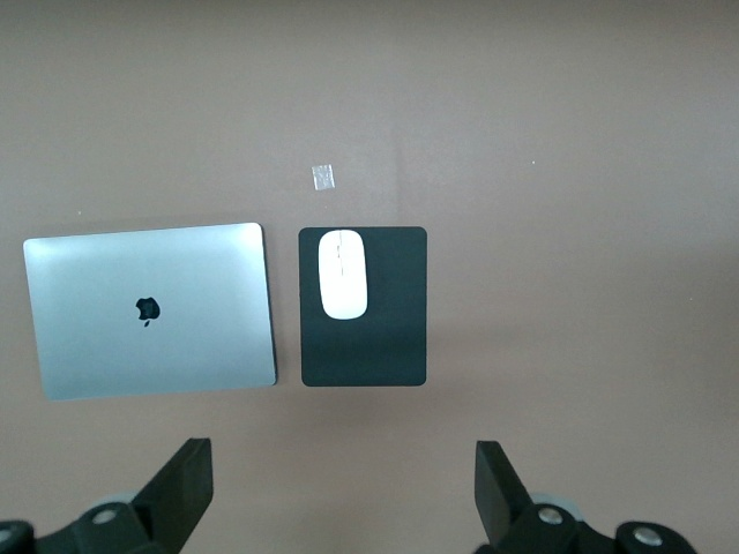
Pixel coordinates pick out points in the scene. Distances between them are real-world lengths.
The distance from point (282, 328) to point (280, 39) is 361 mm.
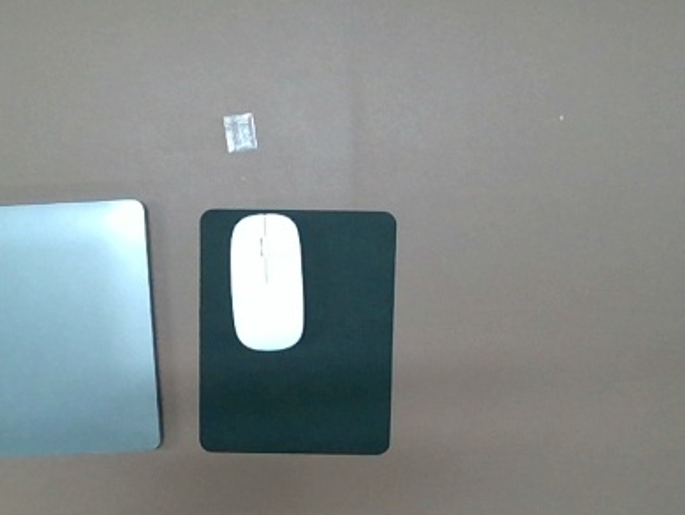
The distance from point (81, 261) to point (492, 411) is 369 mm.
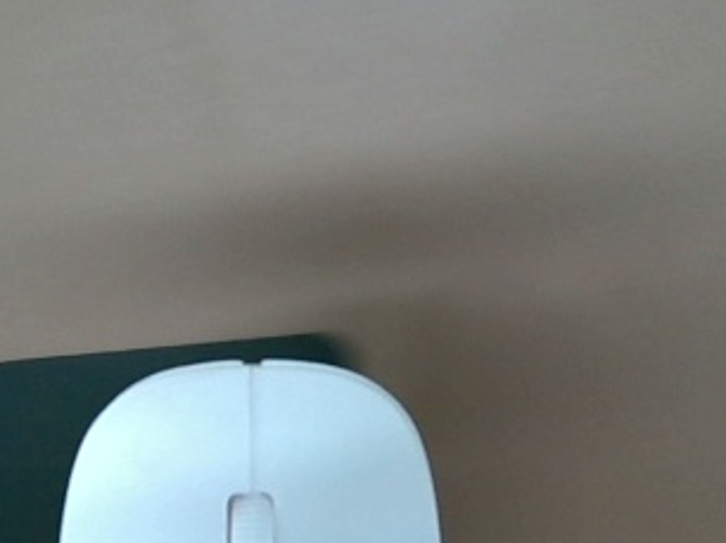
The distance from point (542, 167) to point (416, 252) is 48 mm.
